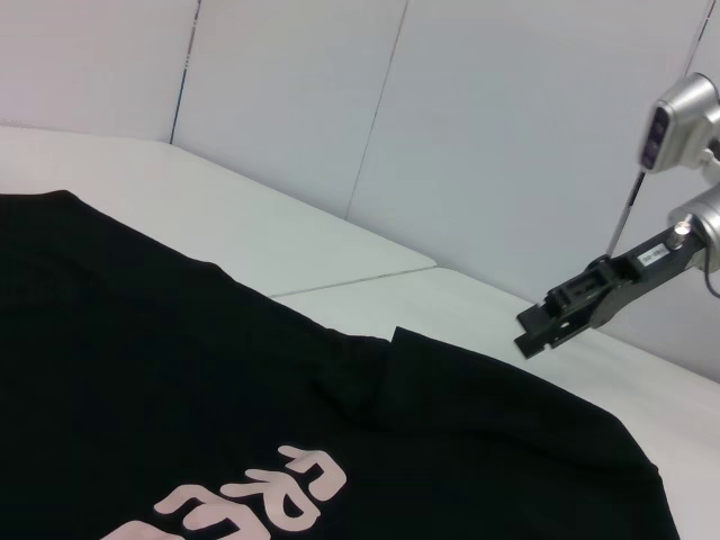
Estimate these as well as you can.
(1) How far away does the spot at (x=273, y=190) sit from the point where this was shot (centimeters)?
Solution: Approximately 106.8 centimeters
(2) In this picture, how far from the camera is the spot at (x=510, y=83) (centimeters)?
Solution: Approximately 87.2 centimeters
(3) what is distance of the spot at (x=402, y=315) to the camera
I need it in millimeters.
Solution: Approximately 696 millimeters
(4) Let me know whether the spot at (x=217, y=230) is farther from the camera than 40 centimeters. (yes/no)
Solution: Yes
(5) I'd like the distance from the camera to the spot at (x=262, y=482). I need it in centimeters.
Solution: Approximately 35.8 centimeters
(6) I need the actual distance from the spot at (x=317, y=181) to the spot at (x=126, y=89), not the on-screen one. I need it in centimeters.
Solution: Approximately 33.3 centimeters
